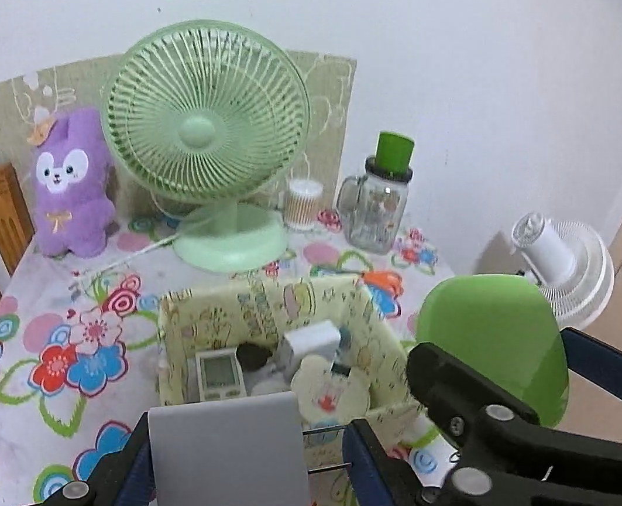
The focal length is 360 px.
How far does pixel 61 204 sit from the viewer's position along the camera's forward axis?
0.419 meters

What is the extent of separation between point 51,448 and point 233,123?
36.1 cm

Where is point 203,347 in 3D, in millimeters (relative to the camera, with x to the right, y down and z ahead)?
(-107, 93, 339)

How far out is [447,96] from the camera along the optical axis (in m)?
0.599

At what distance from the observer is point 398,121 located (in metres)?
0.612

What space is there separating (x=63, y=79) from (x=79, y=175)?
0.550 feet

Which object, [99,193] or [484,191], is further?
[484,191]

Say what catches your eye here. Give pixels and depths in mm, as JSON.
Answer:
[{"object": "flat silver-grey box", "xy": [227, 460], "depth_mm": 84}, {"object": "small white meter", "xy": [220, 375], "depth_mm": 316}, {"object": "cotton-swab tub", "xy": [303, 204], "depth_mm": 568}, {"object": "green case", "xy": [499, 340], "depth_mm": 124}, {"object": "purple plush", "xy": [69, 182], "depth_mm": 418}, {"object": "yellow patterned storage box", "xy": [388, 346], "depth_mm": 300}]

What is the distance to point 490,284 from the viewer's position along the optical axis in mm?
136

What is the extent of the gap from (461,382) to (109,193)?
606mm

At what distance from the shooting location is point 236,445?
3.39 inches

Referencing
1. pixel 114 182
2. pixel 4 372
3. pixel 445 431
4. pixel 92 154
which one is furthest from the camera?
pixel 114 182

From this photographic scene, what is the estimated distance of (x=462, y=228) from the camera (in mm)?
806

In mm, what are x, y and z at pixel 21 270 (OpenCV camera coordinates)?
(-442, 4, 425)

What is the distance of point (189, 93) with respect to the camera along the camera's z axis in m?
0.301

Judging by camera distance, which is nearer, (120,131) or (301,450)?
(301,450)

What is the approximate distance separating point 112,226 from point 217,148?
1.040ft

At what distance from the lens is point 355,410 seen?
286 millimetres
